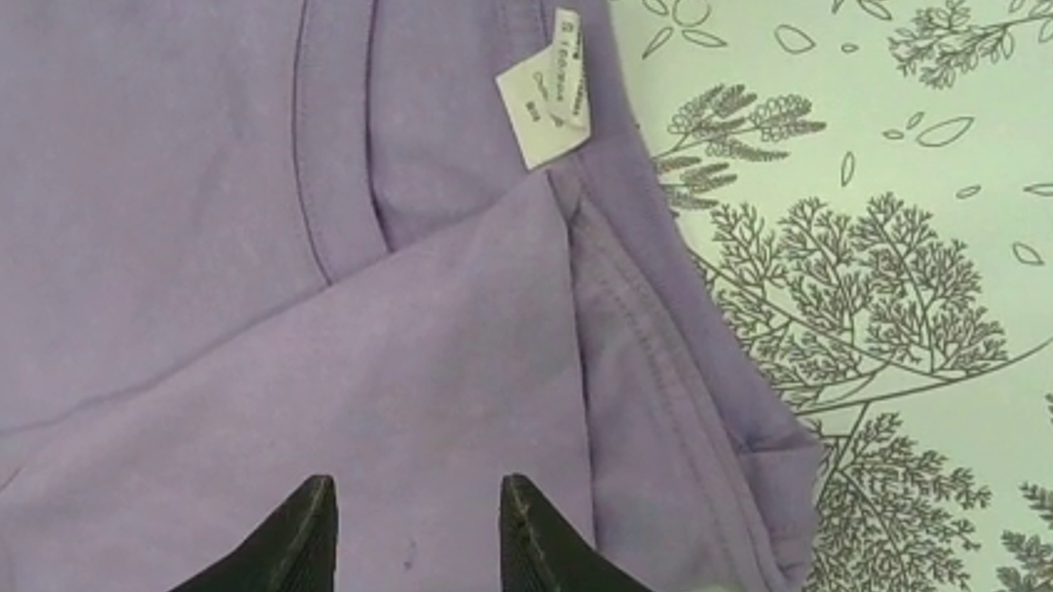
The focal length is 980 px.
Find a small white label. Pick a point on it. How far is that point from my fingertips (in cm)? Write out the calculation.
Where the fingertips would meet: pixel (414, 497), depth ≈ 14.9 cm
Small white label: pixel (541, 88), depth ≈ 23.7 cm
Ahead = object depth - fingertip depth = 23.7 - 14.9 = 8.8 cm
Right of the fingertips ≈ 3.0 cm
Down from the fingertips ≈ -8.8 cm
Total distance = sqrt(ahead^2 + right^2 + down^2) = sqrt(8.8^2 + 3.0^2 + (-8.8)^2) = 12.8 cm
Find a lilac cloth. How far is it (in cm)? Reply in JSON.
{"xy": [83, 197], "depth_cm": 29.0}
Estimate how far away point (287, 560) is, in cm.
10.7
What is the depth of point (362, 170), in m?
0.259
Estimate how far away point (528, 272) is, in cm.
24.3
